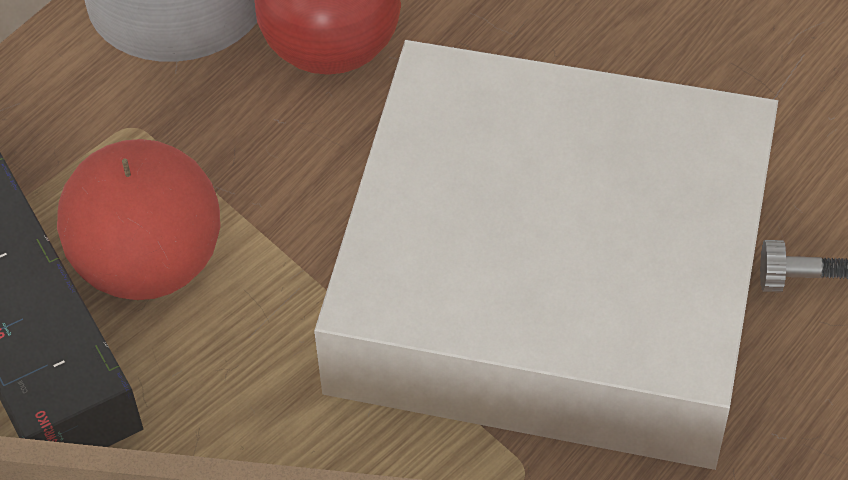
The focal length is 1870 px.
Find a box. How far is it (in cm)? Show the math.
Pixel: (551, 253)
Opposite edges: (352, 209), (748, 285)
Span in the image = sqrt((748 - 352)^2 + (285 - 209)^2) = 403 px
True span ≈ 17.7 cm
Depth = focal length * true span / span in the image = 1870 * 17.7 / 403 = 82.1 cm
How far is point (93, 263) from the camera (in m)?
0.830
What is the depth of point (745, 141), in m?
0.849
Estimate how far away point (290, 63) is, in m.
0.934
